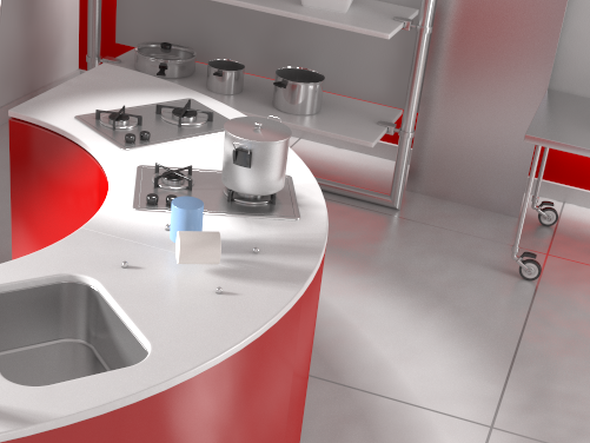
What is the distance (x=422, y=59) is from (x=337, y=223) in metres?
0.86

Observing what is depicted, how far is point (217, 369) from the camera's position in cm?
227

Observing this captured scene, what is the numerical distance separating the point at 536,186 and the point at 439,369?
1.54 m

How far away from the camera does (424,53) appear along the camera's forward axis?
189 inches

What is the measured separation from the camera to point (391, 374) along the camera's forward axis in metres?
3.84

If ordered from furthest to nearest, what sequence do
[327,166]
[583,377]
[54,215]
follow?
[327,166] > [583,377] > [54,215]

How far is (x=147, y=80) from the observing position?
3.79 metres

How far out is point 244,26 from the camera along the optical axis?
5.43 meters

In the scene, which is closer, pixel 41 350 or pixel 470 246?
pixel 41 350

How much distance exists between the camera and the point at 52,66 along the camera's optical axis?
5.95 m

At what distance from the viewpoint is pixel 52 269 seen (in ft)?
8.27

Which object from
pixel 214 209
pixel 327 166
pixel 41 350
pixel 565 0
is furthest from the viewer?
pixel 327 166

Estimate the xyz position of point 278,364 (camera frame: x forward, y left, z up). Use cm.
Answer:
(254, 4, -35)

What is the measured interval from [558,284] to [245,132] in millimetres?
2245

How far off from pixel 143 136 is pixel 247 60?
7.59 ft

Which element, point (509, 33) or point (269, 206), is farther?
point (509, 33)

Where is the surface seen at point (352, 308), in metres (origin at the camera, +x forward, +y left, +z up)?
(4.25, -0.24, -0.35)

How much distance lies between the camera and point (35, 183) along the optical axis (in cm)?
345

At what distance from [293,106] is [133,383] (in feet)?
9.84

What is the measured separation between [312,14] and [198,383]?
279 cm

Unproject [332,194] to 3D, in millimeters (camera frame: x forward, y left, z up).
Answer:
(5237, -190, 132)

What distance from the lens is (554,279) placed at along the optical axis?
4.66 metres

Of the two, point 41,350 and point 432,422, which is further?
point 432,422
